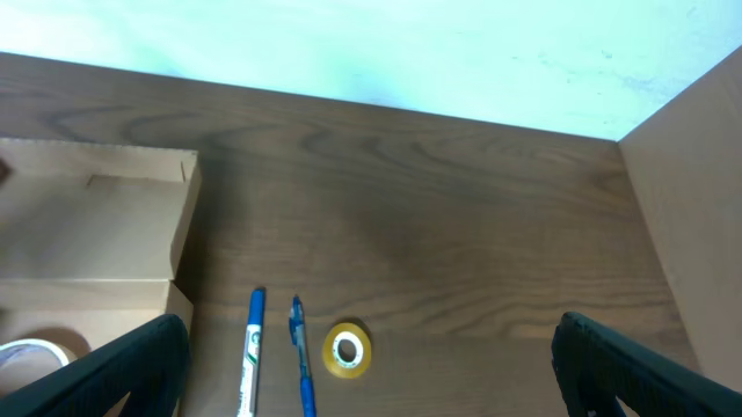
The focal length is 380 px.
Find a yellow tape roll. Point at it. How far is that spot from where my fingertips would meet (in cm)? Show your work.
Where the fingertips would meet: pixel (366, 344), depth ~ 9.5 cm
Yellow tape roll: pixel (343, 366), depth ~ 40.6 cm
Forward = object depth - fingertip depth = 40.6 - 9.5 = 31.1 cm
Right of the fingertips ~ -2.6 cm
Down from the fingertips ~ 13.8 cm
Total distance = sqrt(forward**2 + right**2 + down**2) = sqrt(31.1**2 + (-2.6)**2 + 13.8**2) = 34.1 cm
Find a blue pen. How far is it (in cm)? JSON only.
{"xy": [297, 326], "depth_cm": 42.9}
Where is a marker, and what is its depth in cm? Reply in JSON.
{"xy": [251, 355], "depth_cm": 39.6}
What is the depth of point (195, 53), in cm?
52.5
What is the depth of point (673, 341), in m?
0.513
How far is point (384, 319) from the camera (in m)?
0.454
